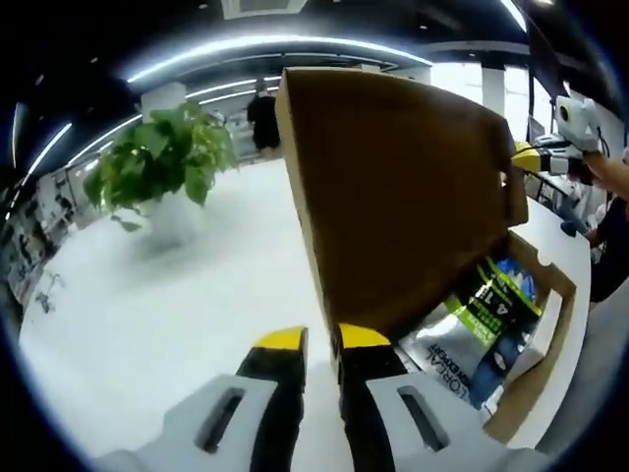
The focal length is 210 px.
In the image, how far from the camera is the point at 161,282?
29.0cm

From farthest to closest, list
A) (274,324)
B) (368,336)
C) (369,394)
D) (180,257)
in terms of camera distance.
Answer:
1. (180,257)
2. (274,324)
3. (368,336)
4. (369,394)

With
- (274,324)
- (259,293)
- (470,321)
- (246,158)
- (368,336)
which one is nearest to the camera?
(368,336)

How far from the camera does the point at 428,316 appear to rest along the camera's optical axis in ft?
0.570

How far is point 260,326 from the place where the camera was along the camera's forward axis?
0.231m

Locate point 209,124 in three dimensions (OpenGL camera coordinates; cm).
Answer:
(-25.7, 25.1, -37.5)

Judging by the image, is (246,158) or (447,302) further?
(246,158)

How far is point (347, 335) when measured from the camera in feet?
0.306

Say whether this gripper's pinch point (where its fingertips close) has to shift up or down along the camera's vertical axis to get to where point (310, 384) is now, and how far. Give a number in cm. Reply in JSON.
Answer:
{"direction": "down", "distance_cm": 10.2}

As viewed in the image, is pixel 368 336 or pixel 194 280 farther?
pixel 194 280

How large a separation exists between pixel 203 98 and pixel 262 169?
5.690m

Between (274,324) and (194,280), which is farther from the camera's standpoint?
(194,280)

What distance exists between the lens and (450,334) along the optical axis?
155 mm

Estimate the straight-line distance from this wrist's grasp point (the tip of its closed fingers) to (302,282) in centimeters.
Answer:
17.1

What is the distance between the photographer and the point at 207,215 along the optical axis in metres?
0.495

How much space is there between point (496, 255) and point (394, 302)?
188 millimetres

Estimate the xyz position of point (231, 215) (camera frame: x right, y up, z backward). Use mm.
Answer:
(-226, 46, -482)

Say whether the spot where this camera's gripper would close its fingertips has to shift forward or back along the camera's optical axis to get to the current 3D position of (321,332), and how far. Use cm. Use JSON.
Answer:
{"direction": "forward", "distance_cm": 9.9}

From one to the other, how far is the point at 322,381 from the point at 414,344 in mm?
97

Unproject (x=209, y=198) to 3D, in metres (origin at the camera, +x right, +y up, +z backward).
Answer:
(-0.368, 0.118, -0.603)

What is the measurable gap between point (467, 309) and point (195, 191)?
0.412 metres

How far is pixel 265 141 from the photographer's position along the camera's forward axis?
8.125ft

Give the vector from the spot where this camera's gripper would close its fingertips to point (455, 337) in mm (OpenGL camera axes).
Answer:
(131, -49, -27)

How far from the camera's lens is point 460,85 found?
3192mm

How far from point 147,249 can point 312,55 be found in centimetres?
581.8

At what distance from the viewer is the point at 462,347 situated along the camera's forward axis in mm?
142

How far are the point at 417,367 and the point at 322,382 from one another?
0.308 ft
